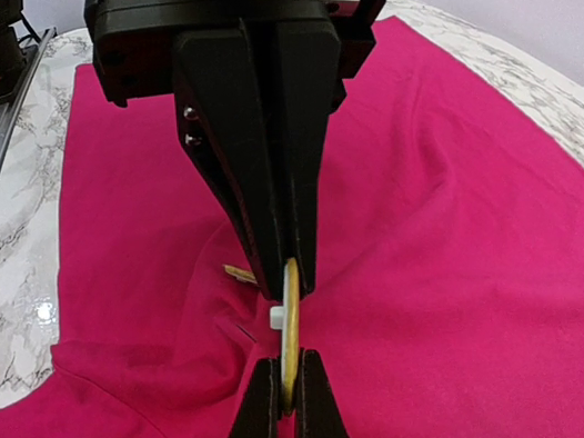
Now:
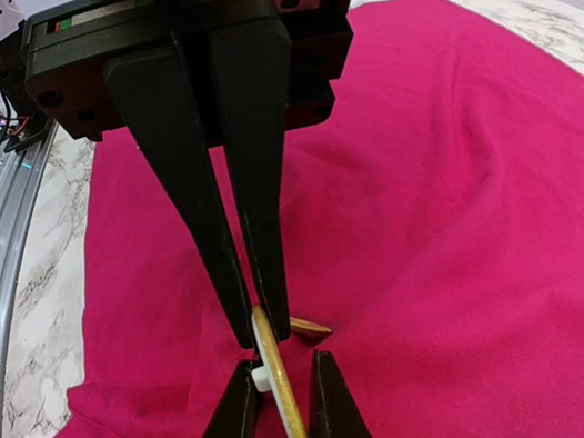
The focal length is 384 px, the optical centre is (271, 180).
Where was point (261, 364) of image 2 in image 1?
[280, 304]
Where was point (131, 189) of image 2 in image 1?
[107, 161]
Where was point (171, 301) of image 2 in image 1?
[149, 268]
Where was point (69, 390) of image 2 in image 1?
[52, 346]
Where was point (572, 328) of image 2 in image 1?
[504, 319]
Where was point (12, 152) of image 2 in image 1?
out of view
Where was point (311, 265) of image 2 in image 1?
hidden
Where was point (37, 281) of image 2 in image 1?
[5, 240]
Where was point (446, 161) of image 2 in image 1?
[403, 173]
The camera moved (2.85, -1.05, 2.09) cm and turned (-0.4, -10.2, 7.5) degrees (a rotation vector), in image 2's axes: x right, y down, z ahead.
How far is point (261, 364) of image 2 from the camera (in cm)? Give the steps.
In image 1: (280, 304)
Lens distortion: too large to triangulate
Depth ~ 8.7 cm
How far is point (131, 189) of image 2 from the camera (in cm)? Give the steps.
In image 1: (107, 161)
Lens distortion: too large to triangulate
Depth ~ 27.5 cm
